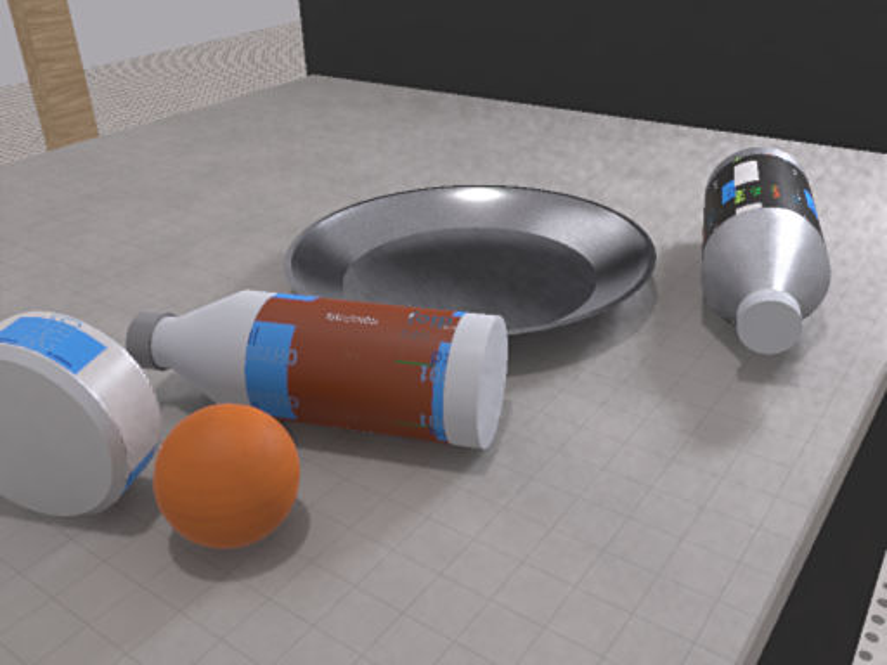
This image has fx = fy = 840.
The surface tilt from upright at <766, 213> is 85°.
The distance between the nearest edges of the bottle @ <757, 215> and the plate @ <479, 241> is 1.0 inches.
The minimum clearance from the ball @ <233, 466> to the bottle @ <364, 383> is 1.1 inches.
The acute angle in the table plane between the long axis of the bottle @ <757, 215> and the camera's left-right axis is 74°.
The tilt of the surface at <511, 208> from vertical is 58°.
